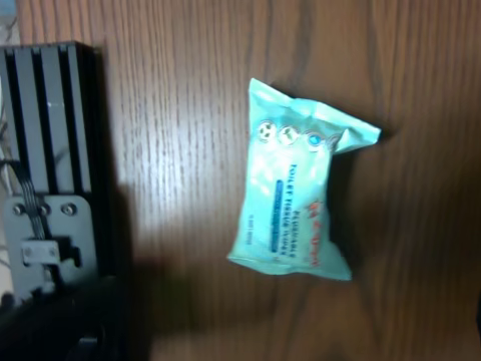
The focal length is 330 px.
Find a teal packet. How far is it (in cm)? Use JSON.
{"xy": [302, 131], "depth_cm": 18.7}
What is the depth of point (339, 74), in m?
0.219
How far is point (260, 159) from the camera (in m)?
0.197
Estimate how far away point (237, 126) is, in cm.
23.1
